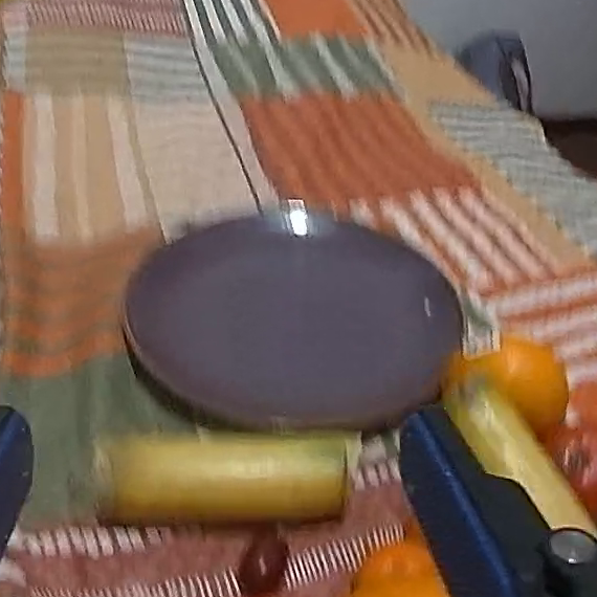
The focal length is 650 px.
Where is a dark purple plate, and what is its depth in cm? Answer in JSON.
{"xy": [289, 317], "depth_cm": 38.9}
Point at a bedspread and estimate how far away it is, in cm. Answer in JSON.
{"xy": [39, 142], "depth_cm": 52.3}
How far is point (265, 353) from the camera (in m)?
0.364
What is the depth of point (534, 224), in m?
0.508
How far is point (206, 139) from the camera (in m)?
0.570
